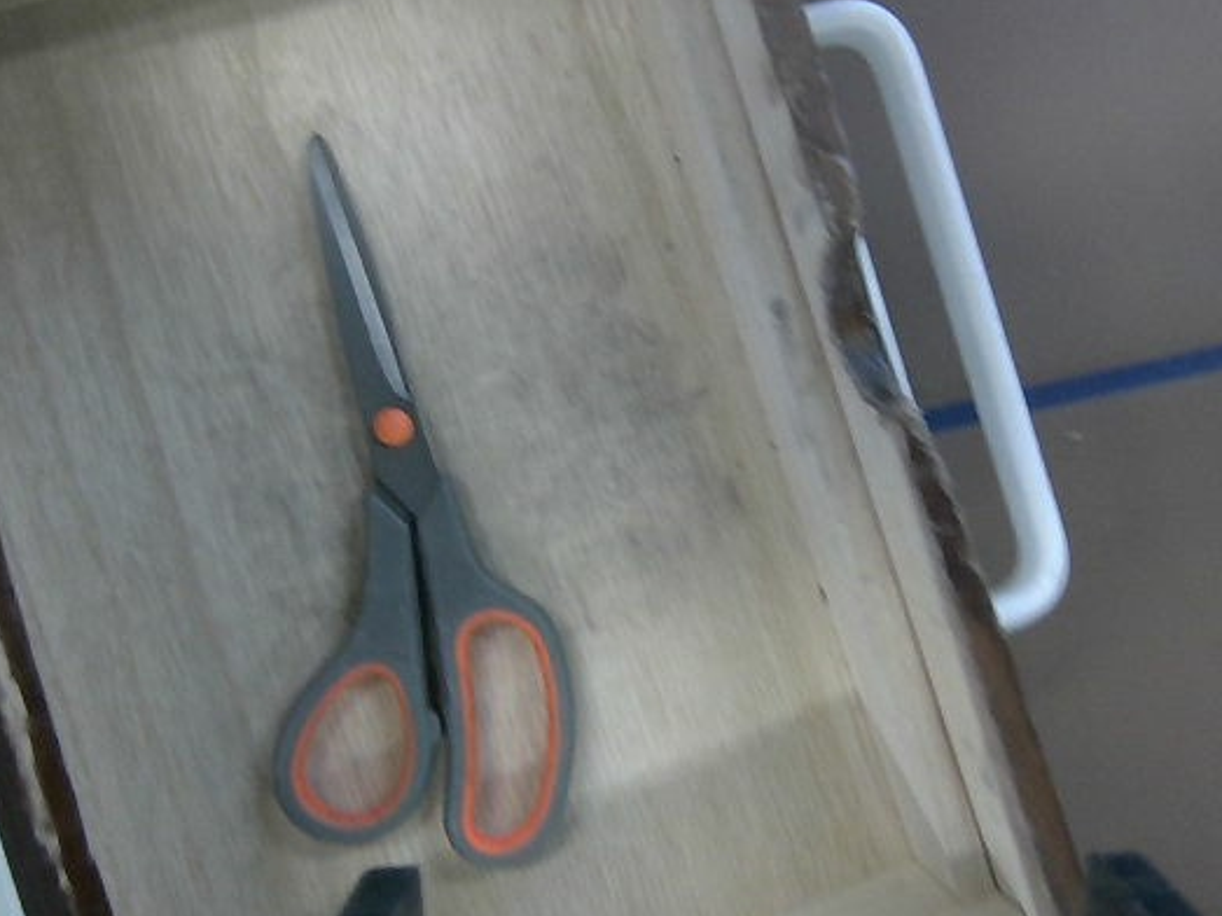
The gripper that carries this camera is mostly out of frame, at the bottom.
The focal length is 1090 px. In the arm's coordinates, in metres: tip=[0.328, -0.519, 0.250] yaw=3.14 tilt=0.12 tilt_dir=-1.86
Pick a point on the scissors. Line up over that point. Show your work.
Scissors: pixel (431, 597)
Spot straight below the gripper: (697, 704)
Error right in the image ≈ -0.070 m
Error up in the image ≈ 0.033 m
Image right, in the arm's axes = (cos(yaw), sin(yaw)) = (cos(3.14), sin(3.14)) = (-1.000, 0.002)
Image up, in the arm's axes = (-sin(yaw), cos(yaw)) = (-0.002, -1.000)
Move = error right × image right + error up × image up = -0.070 × (-1.000, 0.002) + 0.033 × (-0.002, -1.000) = (0.070, -0.033) m
Goal = tip + move = (0.328, -0.519) + (0.070, -0.033) = (0.398, -0.552) m
Distance to move = √(0.070² + (-0.033)²) = 0.077 m
Already lined up (within 0.02 m)? 0.077 ≥ 0.02, so no
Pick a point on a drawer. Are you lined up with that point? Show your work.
Drawer: pixel (580, 125)
Spot straight below the gripper: (697, 704)
Error right in the image ≈ -0.028 m
Error up in the image ≈ 0.161 m
Image right, in the arm's axes = (cos(yaw), sin(yaw)) = (cos(3.14), sin(3.14)) = (-1.000, 0.002)
Image up, in the arm's axes = (-sin(yaw), cos(yaw)) = (-0.002, -1.000)
Move = error right × image right + error up × image up = -0.028 × (-1.000, 0.002) + 0.161 × (-0.002, -1.000) = (0.028, -0.161) m
Goal = tip + move = (0.328, -0.519) + (0.028, -0.161) = (0.356, -0.680) m
Distance to move = √(0.028² + (-0.161)²) = 0.163 m
Lined up (within 0.02 m)? 0.163 ≥ 0.02, so no
